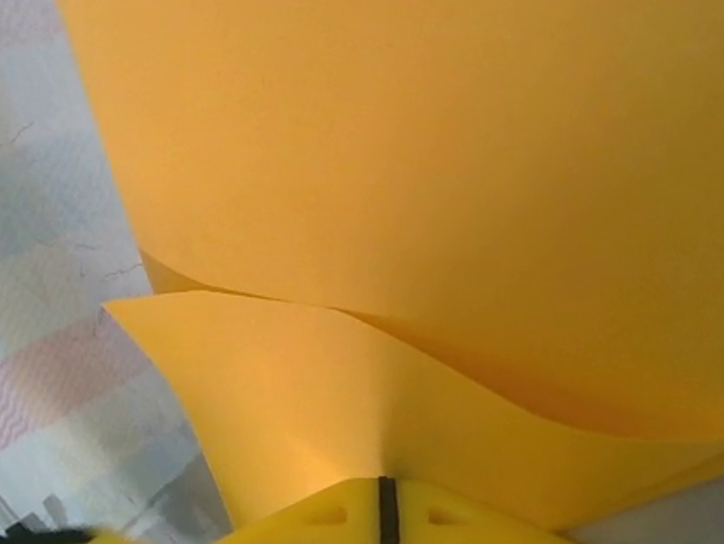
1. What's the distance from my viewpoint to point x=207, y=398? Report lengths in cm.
13.0cm
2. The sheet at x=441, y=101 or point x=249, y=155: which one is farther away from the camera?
point x=249, y=155
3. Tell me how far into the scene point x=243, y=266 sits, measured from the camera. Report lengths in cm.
10.0cm
